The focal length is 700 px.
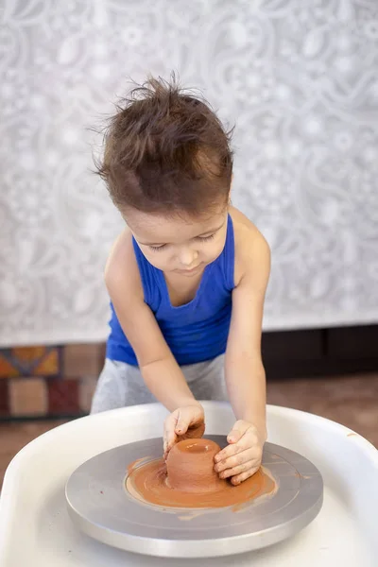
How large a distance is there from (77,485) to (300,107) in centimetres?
134

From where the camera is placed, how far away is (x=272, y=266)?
1902 mm

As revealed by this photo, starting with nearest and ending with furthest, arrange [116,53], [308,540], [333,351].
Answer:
[308,540] → [116,53] → [333,351]

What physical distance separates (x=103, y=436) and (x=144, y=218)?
316 mm

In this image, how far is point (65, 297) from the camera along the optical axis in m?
1.82

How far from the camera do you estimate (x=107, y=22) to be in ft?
5.57

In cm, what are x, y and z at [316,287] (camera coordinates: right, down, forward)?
(35, 1, 195)

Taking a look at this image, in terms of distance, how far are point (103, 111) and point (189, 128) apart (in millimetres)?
1019

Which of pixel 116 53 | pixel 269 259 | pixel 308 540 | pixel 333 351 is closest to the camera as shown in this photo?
pixel 308 540

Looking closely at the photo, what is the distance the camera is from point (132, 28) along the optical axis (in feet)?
5.61

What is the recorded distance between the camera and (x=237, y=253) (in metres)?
1.00

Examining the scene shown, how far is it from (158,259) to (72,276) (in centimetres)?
104

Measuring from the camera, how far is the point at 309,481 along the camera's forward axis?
0.73 meters

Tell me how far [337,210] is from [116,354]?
0.95 meters

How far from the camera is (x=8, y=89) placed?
5.52ft

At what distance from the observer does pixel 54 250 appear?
5.83ft

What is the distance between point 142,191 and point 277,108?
3.78 ft

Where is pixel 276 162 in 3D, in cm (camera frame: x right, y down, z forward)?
(23, -32, 184)

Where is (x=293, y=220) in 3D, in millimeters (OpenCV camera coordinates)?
(281, -169, 1884)

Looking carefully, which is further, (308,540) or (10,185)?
(10,185)

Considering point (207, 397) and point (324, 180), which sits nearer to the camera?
point (207, 397)

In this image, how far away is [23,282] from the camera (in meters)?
1.78
